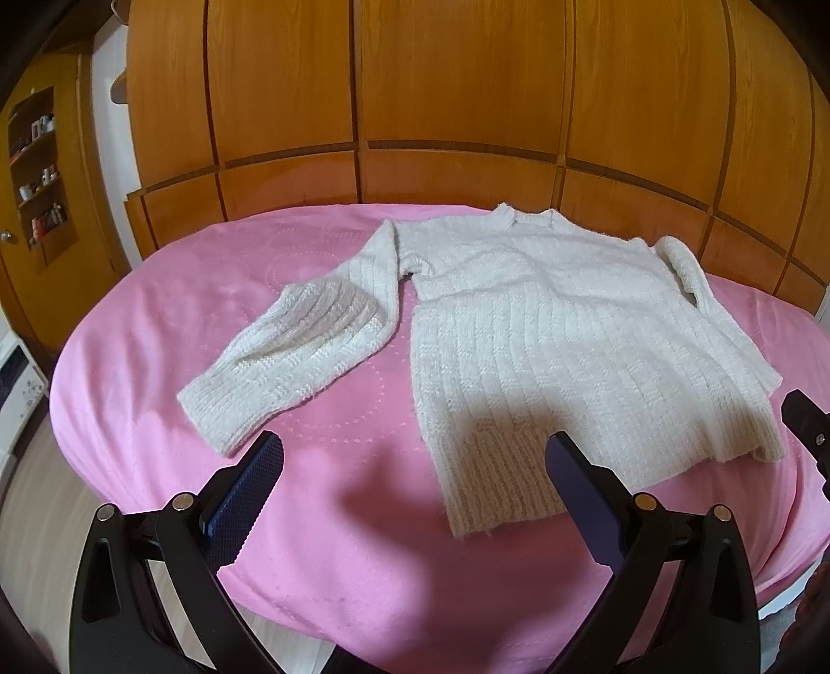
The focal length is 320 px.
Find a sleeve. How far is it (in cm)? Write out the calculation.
Pixel: (324, 326)
Edge pixels: (276, 300), (333, 380)
Size in pixels = sqrt((333 - 276)**2 + (380 - 300)**2) = 98 px
Real size ~ 8.1 cm
Distance = focal length * real size / size in pixels = 320 * 8.1 / 98 = 26.4 cm
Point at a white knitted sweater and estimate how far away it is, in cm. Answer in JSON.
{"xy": [545, 326], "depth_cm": 28.3}
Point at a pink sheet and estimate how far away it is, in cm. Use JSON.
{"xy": [350, 556], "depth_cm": 15.5}
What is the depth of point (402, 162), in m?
0.533
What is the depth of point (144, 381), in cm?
23.9
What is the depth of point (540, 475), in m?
0.181
